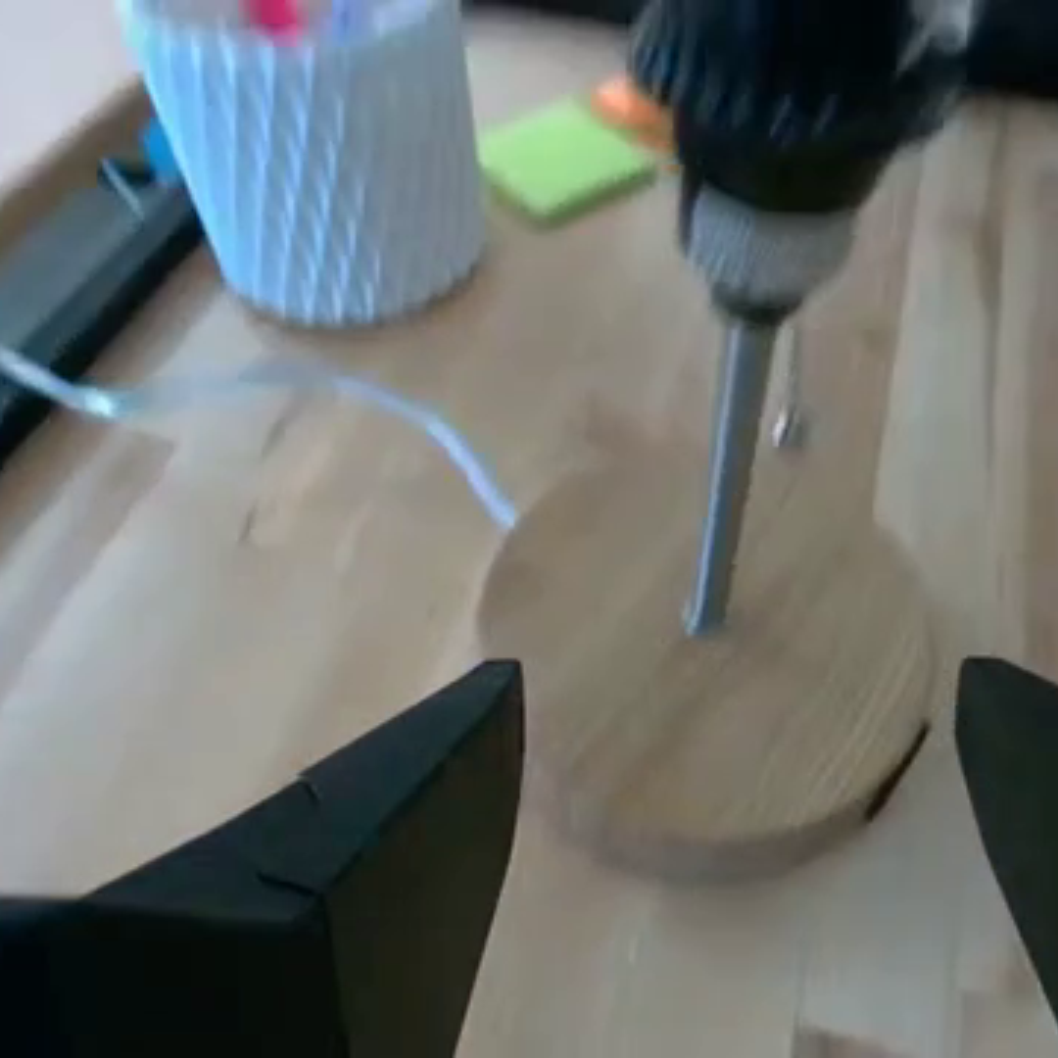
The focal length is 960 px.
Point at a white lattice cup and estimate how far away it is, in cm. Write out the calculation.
Location: (318, 119)
Endpoints: (180, 163), (477, 163)
Span in the image = 477 − 180 = 297 px
Actual span ≈ 11.1 cm
Distance = focal length × actual span ÷ span in the image = 960 × 11.1 ÷ 297 = 35.9 cm
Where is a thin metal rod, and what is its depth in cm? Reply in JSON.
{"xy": [750, 336], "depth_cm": 18.6}
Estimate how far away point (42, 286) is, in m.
0.404
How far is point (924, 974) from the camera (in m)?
0.263
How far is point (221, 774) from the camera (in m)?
0.287
